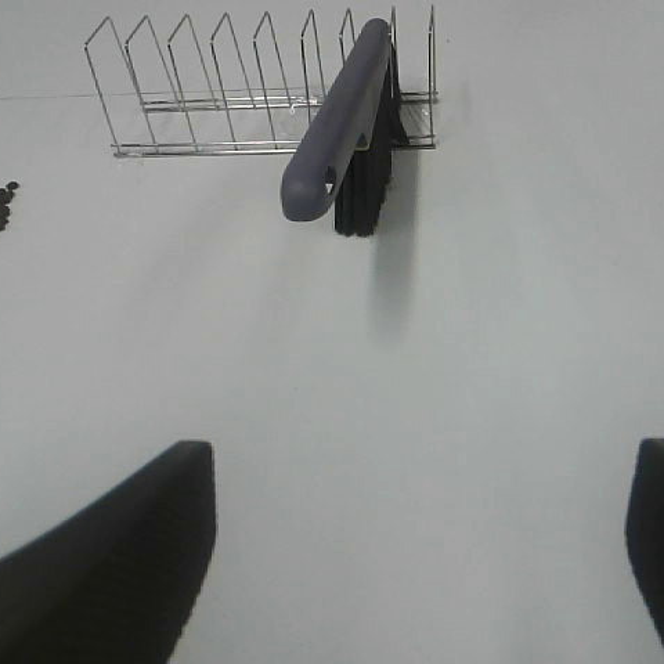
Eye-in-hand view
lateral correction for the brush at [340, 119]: Left.
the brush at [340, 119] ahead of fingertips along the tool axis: 370 millimetres.
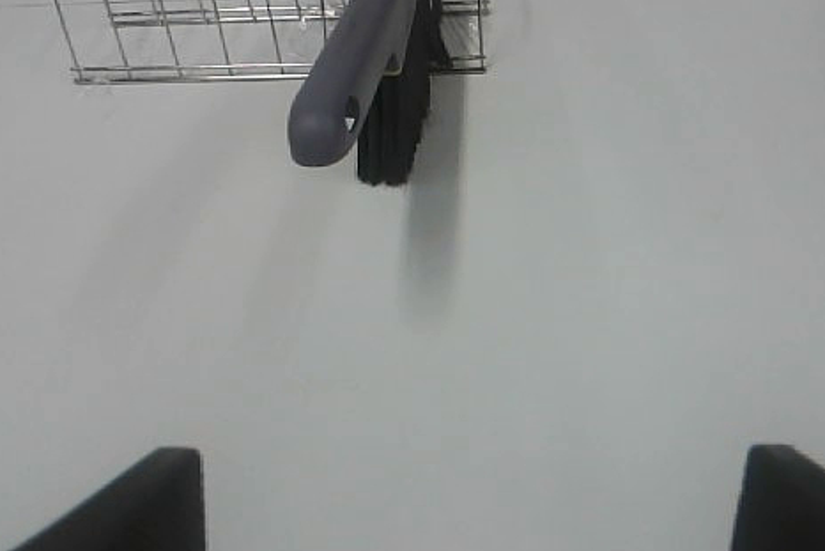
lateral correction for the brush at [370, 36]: Left.
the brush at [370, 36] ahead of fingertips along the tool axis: 373 millimetres.
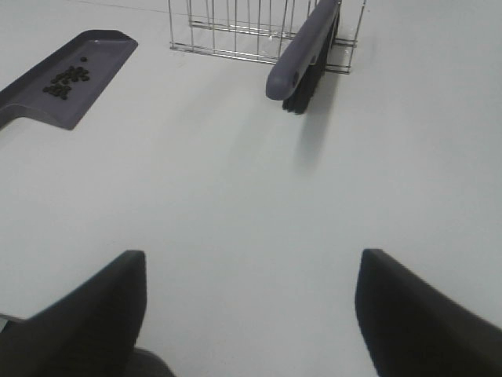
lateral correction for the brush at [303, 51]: Right.
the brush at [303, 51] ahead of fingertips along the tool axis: 355 millimetres.
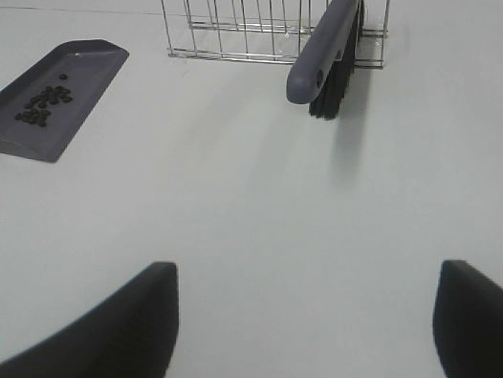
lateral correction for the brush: Right.
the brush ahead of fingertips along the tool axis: 373 millimetres.
